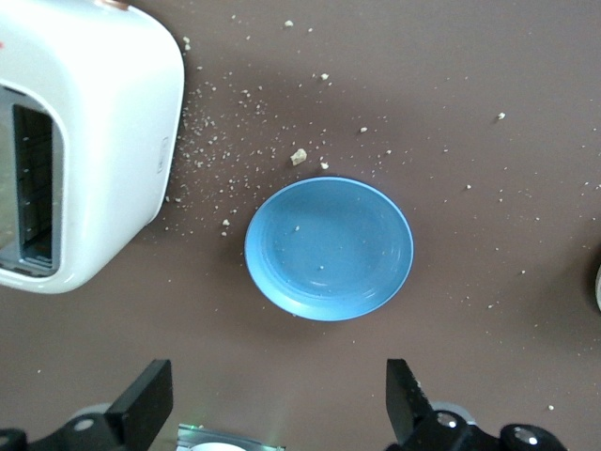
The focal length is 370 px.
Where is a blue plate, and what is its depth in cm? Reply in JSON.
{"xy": [329, 246], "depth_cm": 44.5}
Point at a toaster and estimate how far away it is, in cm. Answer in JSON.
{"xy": [92, 69], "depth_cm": 22.6}
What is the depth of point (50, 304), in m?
0.521
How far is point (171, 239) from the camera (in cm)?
45.8
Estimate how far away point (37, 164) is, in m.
0.271
